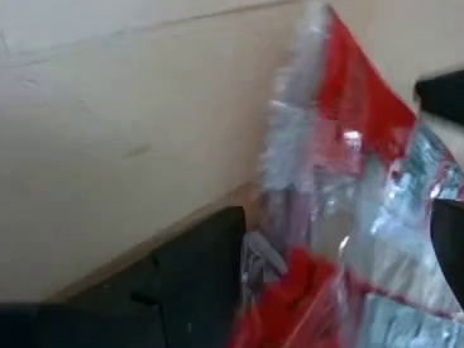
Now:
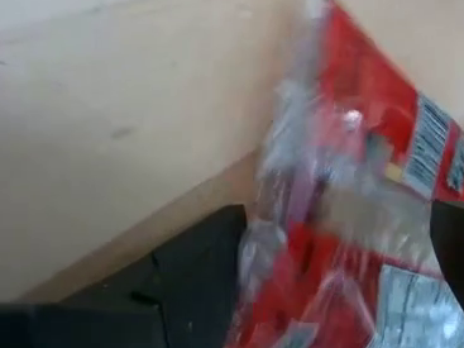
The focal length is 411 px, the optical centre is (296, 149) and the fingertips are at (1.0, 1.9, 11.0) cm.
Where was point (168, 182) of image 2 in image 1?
[176, 201]
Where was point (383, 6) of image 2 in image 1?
[385, 38]
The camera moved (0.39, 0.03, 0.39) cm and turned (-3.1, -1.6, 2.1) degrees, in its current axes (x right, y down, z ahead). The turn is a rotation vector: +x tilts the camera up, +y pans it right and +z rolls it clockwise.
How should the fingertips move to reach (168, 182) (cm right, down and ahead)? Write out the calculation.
Same point in image 1: (176, 201)
Lens distortion: small
Corrected for the turn = (176, 201) rotated by (3.1, 1.6, -2.1) degrees = (191, 182)
Disparity in x = 191 − 168 = 23 px
Pixels from centre = 191 − 296 = -105 px
Depth = (focal length × move right − pixels from centre × move ahead) ÷ disparity = (411 × 0.39 − (-105) × 0.39) ÷ 23 = (160.29 − (-40.95)) ÷ 23 = 201.24 ÷ 23 = 8.7 cm
Right of the camera = (x − centre x) × depth ÷ focal length = (168 − 296) × 8.7 ÷ 411 = -2.7 cm
Down from the camera = (y − centre y) × depth ÷ focal length = (182 − 149) × 8.7 ÷ 411 = 0.7 cm
From the fingertips = (right, down, depth) − fingertips = (-2.7, 0.7, 8.7) − (1.0, 1.9, 11.0) = (-3.7, -1.2, -2.3) cm
Between the fingers? no
